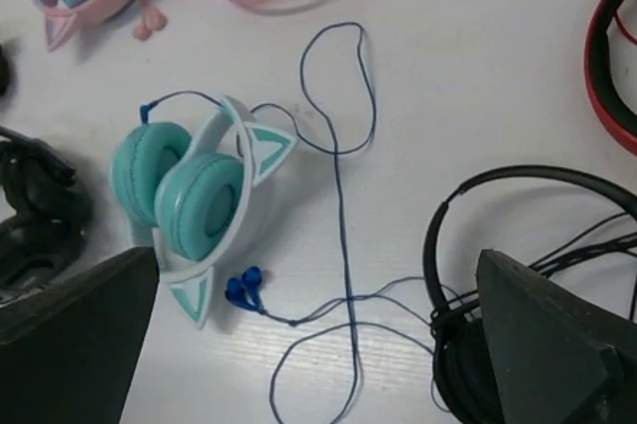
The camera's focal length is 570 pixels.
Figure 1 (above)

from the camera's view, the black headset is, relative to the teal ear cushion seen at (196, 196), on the right.
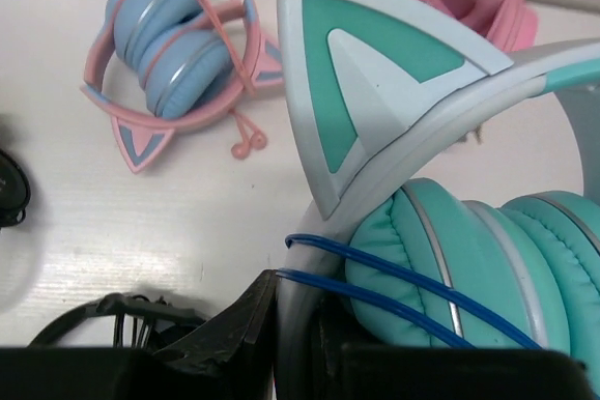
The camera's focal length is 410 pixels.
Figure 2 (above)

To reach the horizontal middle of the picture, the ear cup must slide right.
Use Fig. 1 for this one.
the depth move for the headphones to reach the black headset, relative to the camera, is closer
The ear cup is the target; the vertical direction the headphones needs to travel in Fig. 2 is up.
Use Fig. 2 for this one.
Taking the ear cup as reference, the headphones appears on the right side in the photo.
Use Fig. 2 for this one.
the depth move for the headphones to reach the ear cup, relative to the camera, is farther
